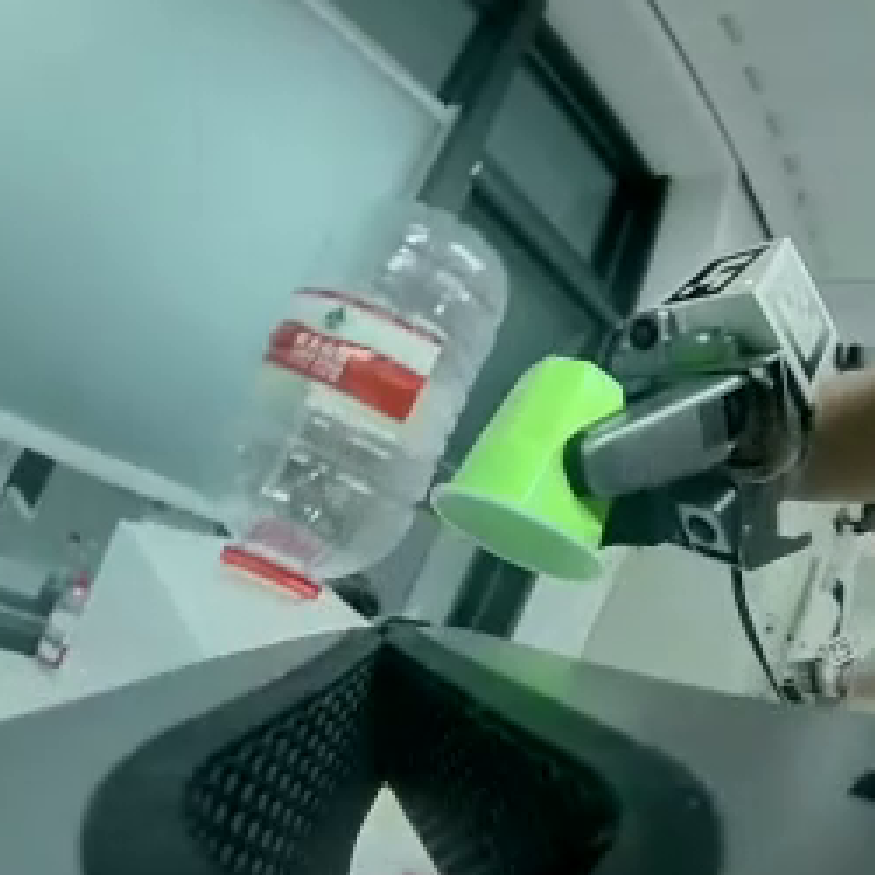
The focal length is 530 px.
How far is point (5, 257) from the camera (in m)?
0.869
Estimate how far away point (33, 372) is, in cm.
91.3
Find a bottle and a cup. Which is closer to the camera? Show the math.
Bottle: at (379, 348), depth ≈ 53.2 cm
Cup: at (512, 498), depth ≈ 17.6 cm
Depths: 17.6 < 53.2
Answer: cup
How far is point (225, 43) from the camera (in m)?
1.047
